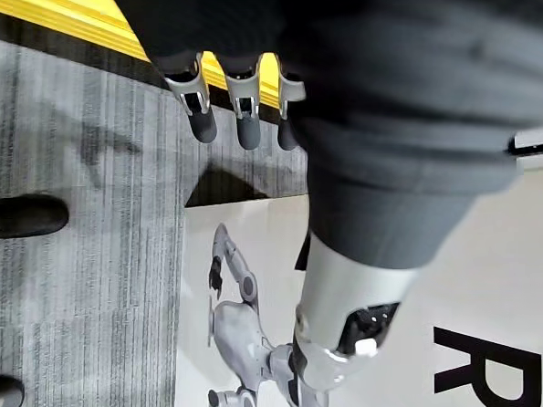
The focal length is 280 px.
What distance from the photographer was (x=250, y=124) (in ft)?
0.61

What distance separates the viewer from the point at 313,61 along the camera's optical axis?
5.8cm

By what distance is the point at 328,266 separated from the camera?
83 millimetres

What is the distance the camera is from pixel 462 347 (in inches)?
7.42

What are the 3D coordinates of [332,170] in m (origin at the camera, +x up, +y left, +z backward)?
(0.008, -0.015, -0.066)

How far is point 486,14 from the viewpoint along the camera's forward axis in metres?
0.04

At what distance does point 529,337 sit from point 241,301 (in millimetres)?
332

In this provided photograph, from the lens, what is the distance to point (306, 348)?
104 millimetres

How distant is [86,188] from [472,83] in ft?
2.08

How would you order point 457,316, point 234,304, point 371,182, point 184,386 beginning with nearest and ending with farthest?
point 371,182
point 457,316
point 234,304
point 184,386

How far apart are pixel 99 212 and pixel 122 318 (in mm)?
221

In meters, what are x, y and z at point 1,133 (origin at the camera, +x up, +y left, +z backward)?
(0.117, 0.453, -0.485)

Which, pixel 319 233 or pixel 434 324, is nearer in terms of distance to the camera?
pixel 319 233

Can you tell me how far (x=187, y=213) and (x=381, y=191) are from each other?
0.62 metres

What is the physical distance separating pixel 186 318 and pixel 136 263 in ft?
0.52

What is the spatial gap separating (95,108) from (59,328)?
1.386 feet

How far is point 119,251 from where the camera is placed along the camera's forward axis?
0.57 meters

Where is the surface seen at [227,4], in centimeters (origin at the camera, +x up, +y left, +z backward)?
(4.5, 1.0, -6.5)

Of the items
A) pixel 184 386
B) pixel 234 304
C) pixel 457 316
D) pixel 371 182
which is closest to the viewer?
pixel 371 182

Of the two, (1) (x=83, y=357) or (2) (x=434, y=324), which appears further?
(1) (x=83, y=357)

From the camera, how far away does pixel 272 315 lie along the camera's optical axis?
35.4cm

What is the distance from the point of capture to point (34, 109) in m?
0.52

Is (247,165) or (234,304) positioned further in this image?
(247,165)
